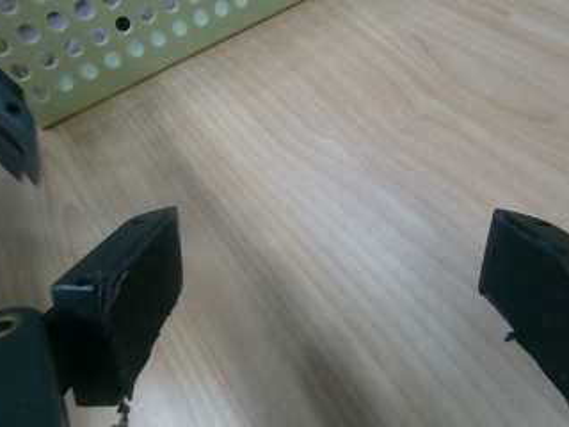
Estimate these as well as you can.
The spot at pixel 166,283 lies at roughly 3 in from the camera.
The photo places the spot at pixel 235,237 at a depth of 7 in.
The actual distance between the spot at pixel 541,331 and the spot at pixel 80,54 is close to 10 in.
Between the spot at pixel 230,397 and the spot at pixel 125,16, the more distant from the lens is the spot at pixel 125,16.
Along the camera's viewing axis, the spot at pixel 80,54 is 8 in out.
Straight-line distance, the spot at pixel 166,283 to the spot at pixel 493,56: 9 in.
